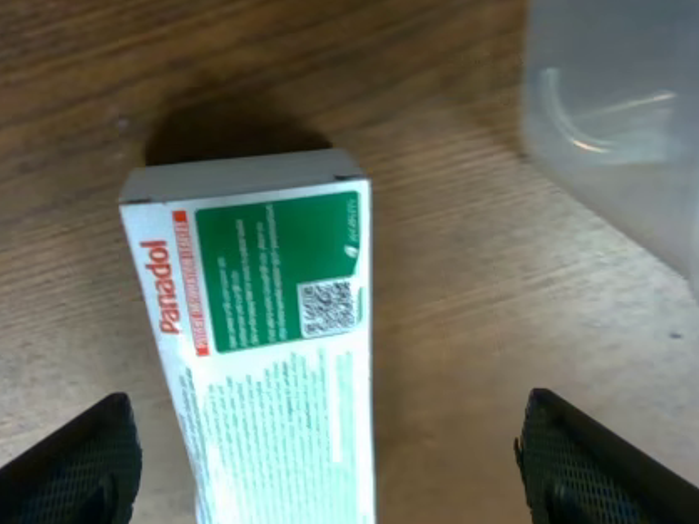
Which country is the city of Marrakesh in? Marrakesh is in Morocco.
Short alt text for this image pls Panadol box between dark gripper fingertips
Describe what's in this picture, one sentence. A white and green Panadol box lies on a brown wood-grain surface, with two dark gripper fingertips at the bottom corners and part of a translucent object at the upper right.
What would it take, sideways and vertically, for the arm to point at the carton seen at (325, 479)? Slide 0.002 metres left and 0.048 metres down.
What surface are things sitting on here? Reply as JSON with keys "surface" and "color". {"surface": "wood grain", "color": "brown"}
